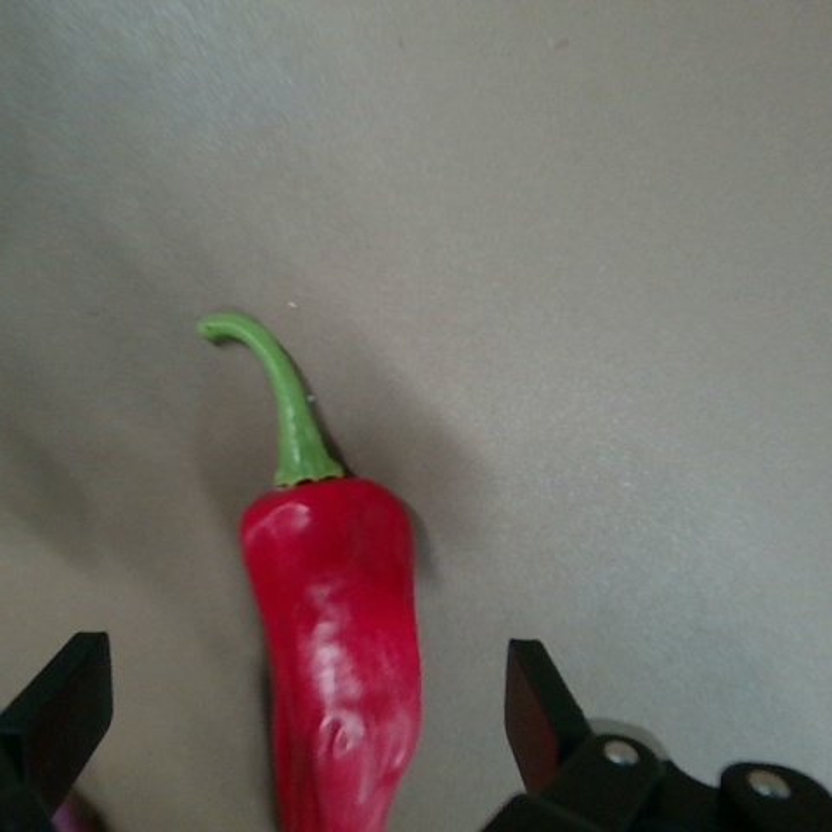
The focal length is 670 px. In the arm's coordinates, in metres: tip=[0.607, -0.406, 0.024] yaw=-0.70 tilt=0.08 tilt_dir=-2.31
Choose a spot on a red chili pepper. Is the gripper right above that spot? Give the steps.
Red chili pepper: pixel (331, 659)
Where the gripper would land: (309, 677)
Offset right in the image ≈ 0.006 m
Offset up in the image ≈ 0.007 m
Image right, in the arm's axes = (cos(yaw), sin(yaw)) = (cos(-0.70), sin(-0.70)) = (0.765, -0.644)
Image up, in the arm's axes = (-sin(yaw), cos(yaw)) = (0.644, 0.765)
Move = offset right * image right + offset up * image up = 0.006 * (0.765, -0.644) + 0.007 * (0.644, 0.765) = (0.009, 0.001) m
Goal = tip + move = (0.607, -0.406) + (0.009, 0.001) = (0.616, -0.405) m
Length of the move = sqrt(0.009^2 + 0.001^2) = 0.009 m
Lined up (within 0.02 m)? 0.009 < 0.02, so yes
